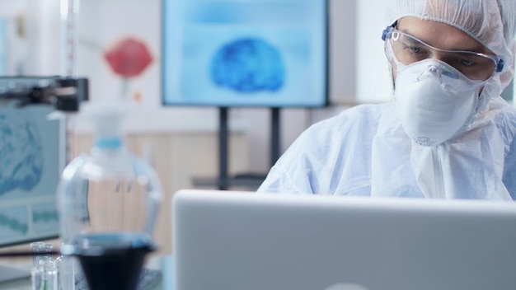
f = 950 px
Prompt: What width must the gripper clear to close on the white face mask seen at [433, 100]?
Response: 0.12 m

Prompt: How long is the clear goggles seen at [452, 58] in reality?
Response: 0.16 m

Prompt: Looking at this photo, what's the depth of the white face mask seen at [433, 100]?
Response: 1.22 m

